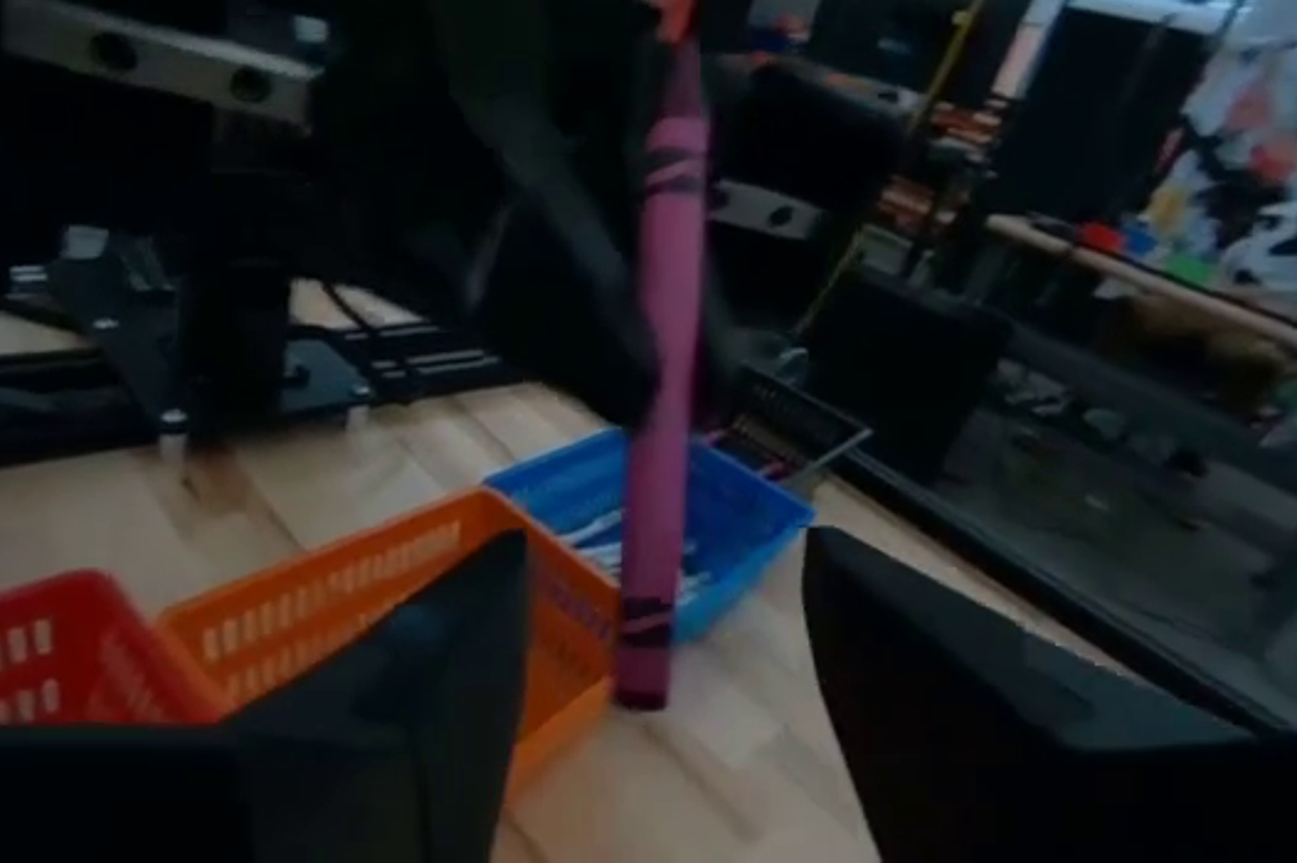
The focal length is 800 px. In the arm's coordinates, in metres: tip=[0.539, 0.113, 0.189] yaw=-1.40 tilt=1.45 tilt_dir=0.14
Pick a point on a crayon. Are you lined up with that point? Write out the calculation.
Crayon: pixel (659, 489)
Where the gripper would land if lowered vertically: (666, 565)
Error right in the picture ~ -0.002 m
Error up in the picture ~ 0.006 m
Picture right, in the arm's axes = (cos(yaw), sin(yaw)) = (cos(-1.40), sin(-1.40)) = (0.170, -0.985)
Picture up, in the arm's axes = (-sin(yaw), cos(yaw)) = (0.985, 0.170)
Move = error right * picture right + error up * picture up = -0.002 * (0.170, -0.985) + 0.006 * (0.985, 0.170) = (0.006, 0.003) m
New position = tip + move = (0.539, 0.113) + (0.006, 0.003) = (0.545, 0.116) m
Distance to move = sqrt(0.006**2 + 0.003**2) = 0.007 m
Lined up (within 0.02 m)? 0.007 < 0.02, so yes
